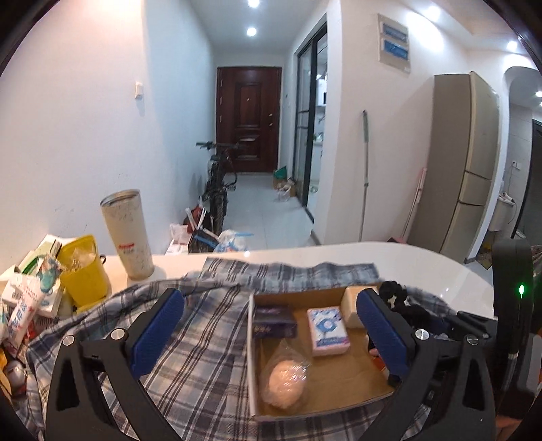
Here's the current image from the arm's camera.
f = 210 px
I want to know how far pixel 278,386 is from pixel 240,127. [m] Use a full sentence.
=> The distance from pixel 278,386 to pixel 240,127 is 3.99 m.
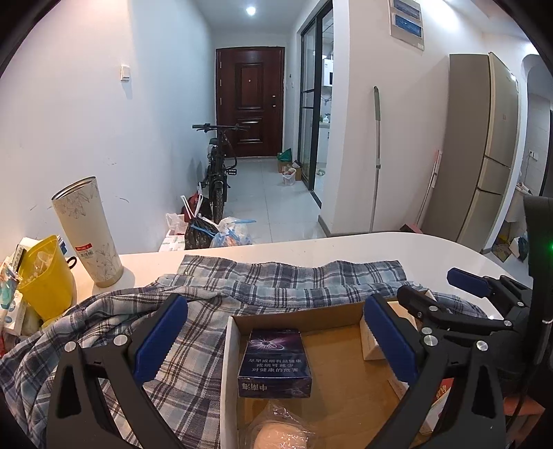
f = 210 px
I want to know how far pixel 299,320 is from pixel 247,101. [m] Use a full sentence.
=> The distance from pixel 299,320 to pixel 247,101 is 3.88 m.
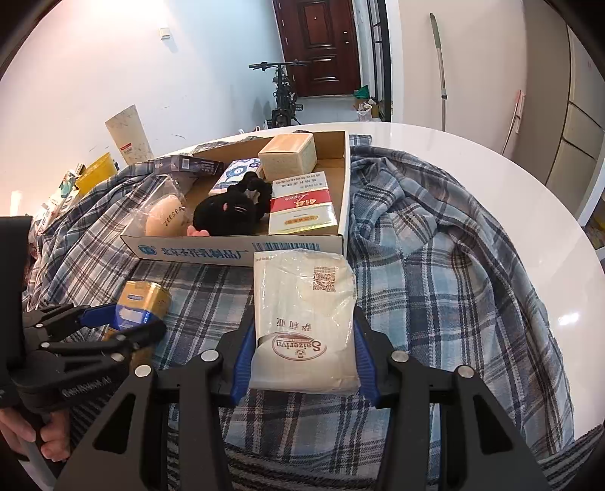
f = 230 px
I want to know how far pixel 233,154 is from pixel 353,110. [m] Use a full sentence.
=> The distance from pixel 233,154 to pixel 353,110 is 2.95 m.
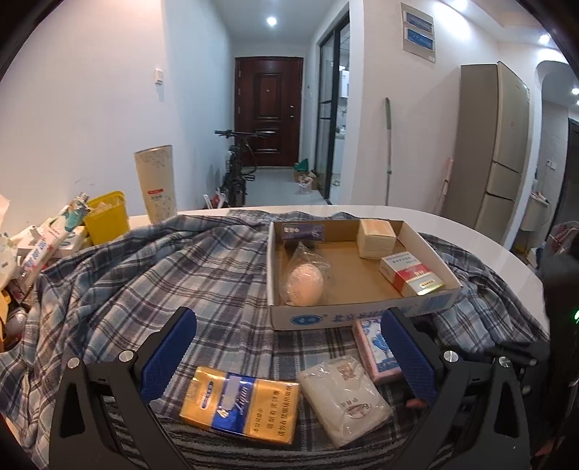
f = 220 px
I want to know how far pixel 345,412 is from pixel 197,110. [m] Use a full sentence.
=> The distance from pixel 345,412 to pixel 197,110 is 2.12 m.
